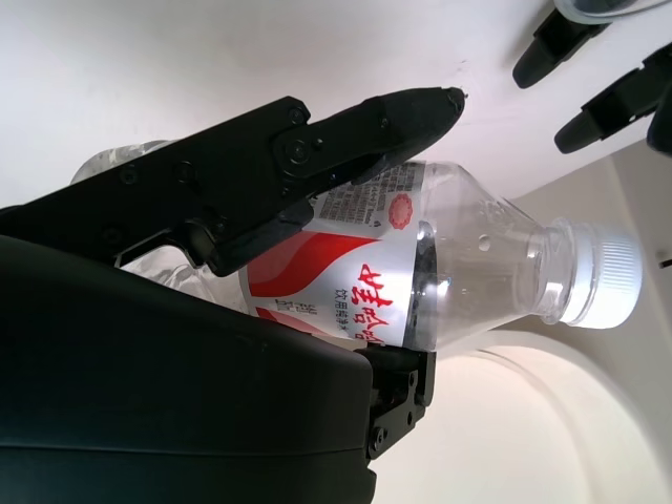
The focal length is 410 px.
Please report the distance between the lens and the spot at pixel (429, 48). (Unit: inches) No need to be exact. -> Around 10 in.
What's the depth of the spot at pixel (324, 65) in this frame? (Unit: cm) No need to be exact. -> Around 24 cm.
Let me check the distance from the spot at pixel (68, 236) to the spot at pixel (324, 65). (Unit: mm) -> Around 211 mm.
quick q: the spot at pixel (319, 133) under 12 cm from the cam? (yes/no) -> Yes.
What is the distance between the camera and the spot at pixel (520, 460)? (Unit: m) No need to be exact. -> Around 0.79 m.
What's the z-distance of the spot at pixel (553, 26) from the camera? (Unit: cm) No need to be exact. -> Around 24 cm.
